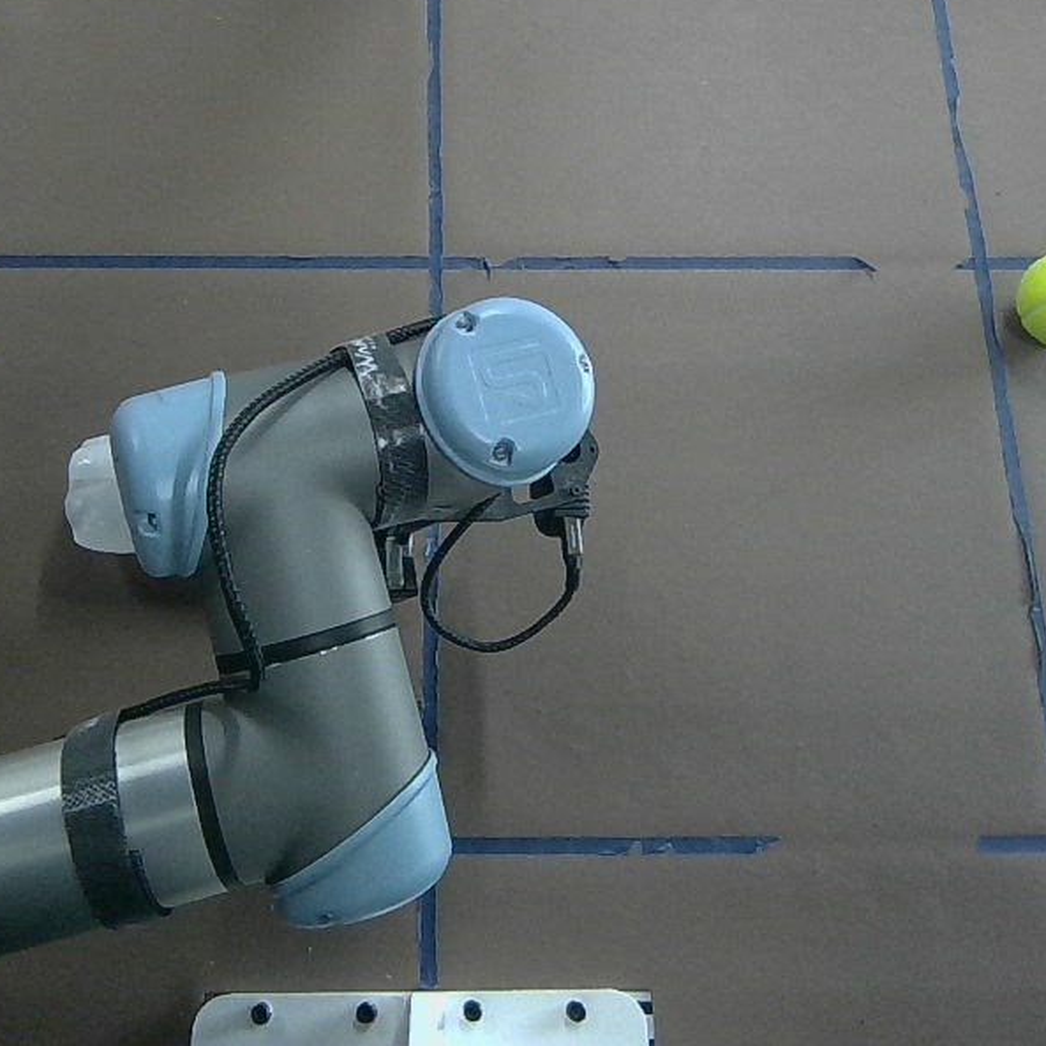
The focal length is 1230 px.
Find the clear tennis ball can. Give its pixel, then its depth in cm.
(92, 503), 76.6 cm
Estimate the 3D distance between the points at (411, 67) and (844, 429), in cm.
42.4
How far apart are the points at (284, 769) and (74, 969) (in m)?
0.365
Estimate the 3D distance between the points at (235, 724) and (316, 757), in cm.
3.6
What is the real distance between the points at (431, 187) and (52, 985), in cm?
58.4
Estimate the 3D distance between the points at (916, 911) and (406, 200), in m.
0.584
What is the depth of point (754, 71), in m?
0.964
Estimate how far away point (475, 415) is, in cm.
49.0
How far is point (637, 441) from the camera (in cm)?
85.2
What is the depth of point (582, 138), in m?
0.936
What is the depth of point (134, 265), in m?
0.894
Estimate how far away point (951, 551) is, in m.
0.823
